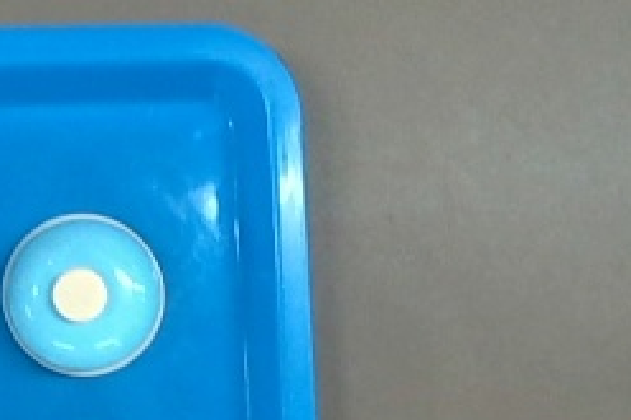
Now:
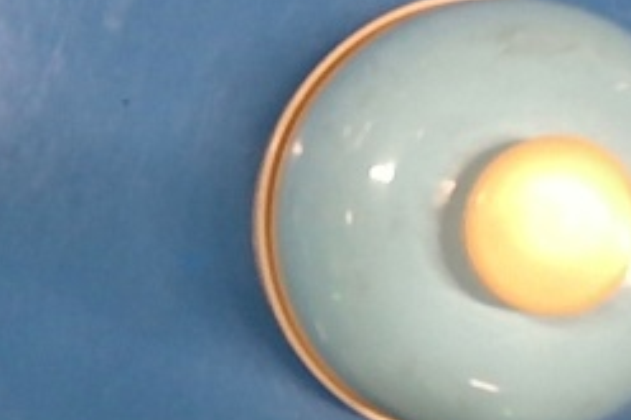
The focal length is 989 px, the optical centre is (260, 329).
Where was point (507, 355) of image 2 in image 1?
[88, 334]
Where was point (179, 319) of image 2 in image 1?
[1, 371]
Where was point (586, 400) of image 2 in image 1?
[124, 336]
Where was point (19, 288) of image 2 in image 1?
out of view
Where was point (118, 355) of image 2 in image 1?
out of view
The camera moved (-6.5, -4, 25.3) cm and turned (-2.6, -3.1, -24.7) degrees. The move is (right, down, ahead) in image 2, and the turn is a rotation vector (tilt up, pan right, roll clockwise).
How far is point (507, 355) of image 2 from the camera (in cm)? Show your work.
In image 1: (88, 334)
Lens distortion: small
Without the rotation = (88, 334) rotated by (2.6, 3.1, 24.7) degrees = (164, 230)
Parallax in x = 164 - 507 = -343 px
Pixels from centre = 164 - 260 = -96 px
Depth = (focal length * move right - pixels from centre * move ahead) / parallax = (989 * (-6.5) - (-96) * 25.3) / (-343) = (-6428.5 - (-2428.8)) / (-343) = -3999.7 / (-343) = 11.7 cm
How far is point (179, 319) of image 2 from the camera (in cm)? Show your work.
In image 1: (1, 371)
Lens distortion: small
Without the rotation = (1, 371) rotated by (2.6, 3.1, 24.7) degrees = (71, 228)
Parallax in x = 71 - 179 = -108 px
Pixels from centre = 71 - 260 = -189 px
Depth = (focal length * move right - pixels from centre * move ahead) / parallax = (989 * (-6.5) - (-189) * 25.3) / (-108) = (-6428.5 - (-4781.7)) / (-108) = -1646.8 / (-108) = 15.2 cm
